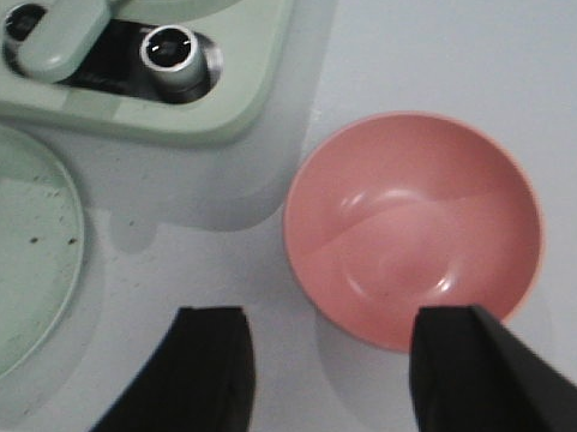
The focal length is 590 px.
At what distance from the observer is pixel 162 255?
0.381 metres

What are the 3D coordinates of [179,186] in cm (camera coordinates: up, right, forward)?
(2.0, -7.2, 39.4)

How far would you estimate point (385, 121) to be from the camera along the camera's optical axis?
1.095ft

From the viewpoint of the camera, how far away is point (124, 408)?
0.085 meters

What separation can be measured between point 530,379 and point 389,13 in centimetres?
37.8

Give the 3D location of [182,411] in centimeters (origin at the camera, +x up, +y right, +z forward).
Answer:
(-2.7, -1.4, 8.3)

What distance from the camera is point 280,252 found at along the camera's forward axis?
37.3cm

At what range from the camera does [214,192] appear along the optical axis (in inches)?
15.38

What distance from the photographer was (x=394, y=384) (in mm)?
342

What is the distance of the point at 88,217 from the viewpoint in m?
0.392

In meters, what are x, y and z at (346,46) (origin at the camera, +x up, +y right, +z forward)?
(0.121, 0.041, 0.414)

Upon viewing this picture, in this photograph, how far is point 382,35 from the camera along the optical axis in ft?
1.358

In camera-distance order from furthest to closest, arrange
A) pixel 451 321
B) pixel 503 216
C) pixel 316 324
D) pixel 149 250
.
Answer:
pixel 149 250
pixel 316 324
pixel 503 216
pixel 451 321

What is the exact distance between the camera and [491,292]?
319 mm

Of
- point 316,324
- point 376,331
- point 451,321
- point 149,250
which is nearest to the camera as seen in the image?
point 451,321

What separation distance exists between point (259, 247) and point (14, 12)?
0.670 ft

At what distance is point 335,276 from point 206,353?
0.771ft

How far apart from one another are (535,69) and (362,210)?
6.38 inches

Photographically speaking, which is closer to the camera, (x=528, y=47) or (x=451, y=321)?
(x=451, y=321)

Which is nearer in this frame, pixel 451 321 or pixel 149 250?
pixel 451 321

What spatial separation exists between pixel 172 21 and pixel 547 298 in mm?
281

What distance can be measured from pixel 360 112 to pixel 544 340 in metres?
0.182

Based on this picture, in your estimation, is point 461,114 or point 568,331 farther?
point 461,114
